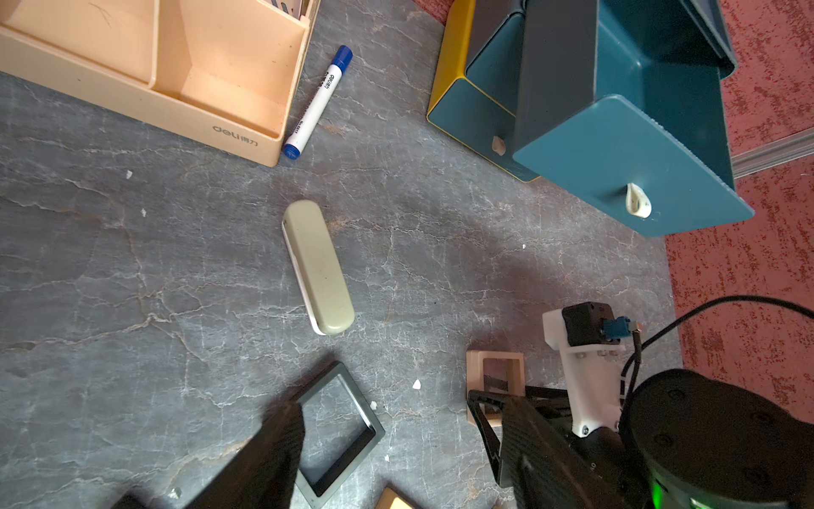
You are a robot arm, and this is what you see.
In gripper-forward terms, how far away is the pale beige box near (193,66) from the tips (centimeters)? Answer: Looks like 22.2 centimeters.
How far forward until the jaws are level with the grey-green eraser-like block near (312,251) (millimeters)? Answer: It's 140 millimeters.
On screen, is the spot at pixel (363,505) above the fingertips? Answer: No.
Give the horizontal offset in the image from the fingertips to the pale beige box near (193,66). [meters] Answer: Roughly 0.179 meters left.
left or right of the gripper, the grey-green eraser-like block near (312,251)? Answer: Looks like left.
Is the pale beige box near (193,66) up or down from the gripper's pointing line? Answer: Go up.
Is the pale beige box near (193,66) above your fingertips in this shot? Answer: Yes.
